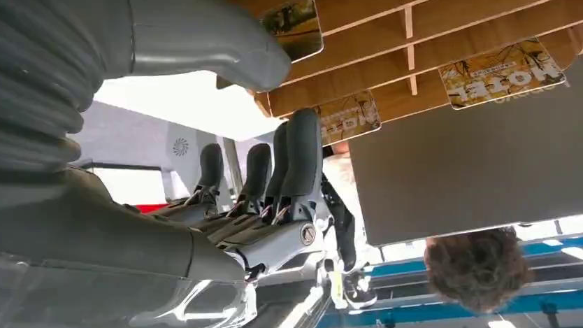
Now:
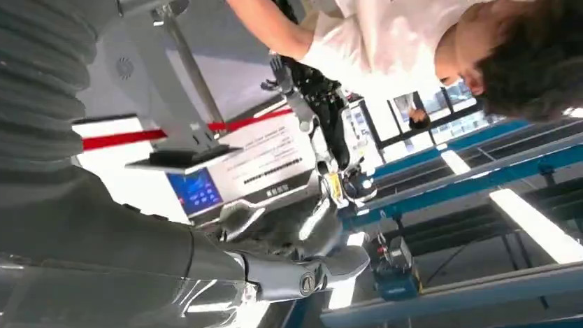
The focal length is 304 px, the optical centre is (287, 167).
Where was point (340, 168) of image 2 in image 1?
[345, 269]
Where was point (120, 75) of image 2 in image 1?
[175, 151]
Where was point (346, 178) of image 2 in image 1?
[348, 279]
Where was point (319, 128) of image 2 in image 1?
[332, 227]
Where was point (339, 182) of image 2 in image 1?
[341, 282]
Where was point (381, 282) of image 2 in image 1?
out of view
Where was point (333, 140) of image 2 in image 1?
[344, 240]
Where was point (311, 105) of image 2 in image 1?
[328, 204]
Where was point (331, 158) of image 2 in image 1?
[339, 258]
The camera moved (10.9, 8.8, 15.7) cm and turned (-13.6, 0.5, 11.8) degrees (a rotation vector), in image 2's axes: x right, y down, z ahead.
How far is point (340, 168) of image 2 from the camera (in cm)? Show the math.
Same point in image 1: (345, 269)
Lens distortion: small
Corrected for the turn = (345, 269) rotated by (13.6, -0.5, -11.8) degrees = (351, 181)
Parallax in y = 181 - 168 = 13 px
Pixels from centre = 181 - 167 = 14 px
Depth = (focal length * move down - pixels from centre * move ahead) / parallax = (304 * 8.8 - 14 * 15.7) / 13 = (2675.2 - 219.8) / 13 = 2455.4 / 13 = 188.9 cm
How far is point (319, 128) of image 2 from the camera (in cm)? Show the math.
Same point in image 1: (332, 227)
Lens distortion: small
Corrected for the turn = (332, 227) rotated by (13.6, -0.5, -11.8) degrees = (332, 145)
Parallax in y = 145 - 128 = 17 px
Pixels from centre = 145 - 167 = -22 px
Depth = (focal length * move down - pixels from centre * move ahead) / parallax = (304 * 8.8 - (-22) * 15.7) / 17 = (2675.2 - (-345.4)) / 17 = 3020.6 / 17 = 177.7 cm
